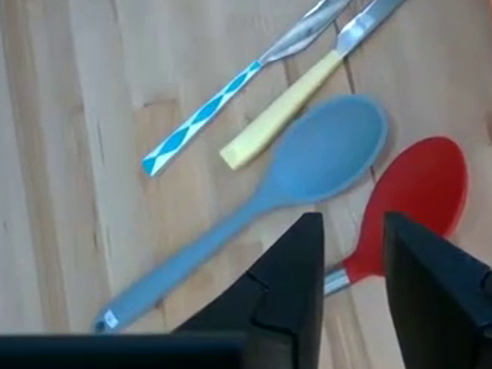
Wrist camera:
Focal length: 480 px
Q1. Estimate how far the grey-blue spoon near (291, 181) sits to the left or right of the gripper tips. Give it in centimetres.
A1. Left by 2.8cm

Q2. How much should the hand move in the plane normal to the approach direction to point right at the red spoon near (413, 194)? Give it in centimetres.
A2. Right by 4.7cm / down by 6.4cm

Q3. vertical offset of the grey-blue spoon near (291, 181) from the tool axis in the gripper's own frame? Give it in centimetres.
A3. Down by 7.2cm

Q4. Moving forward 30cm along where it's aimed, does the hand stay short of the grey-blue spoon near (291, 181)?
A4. No

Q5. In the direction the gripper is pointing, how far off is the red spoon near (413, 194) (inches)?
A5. 6.3in

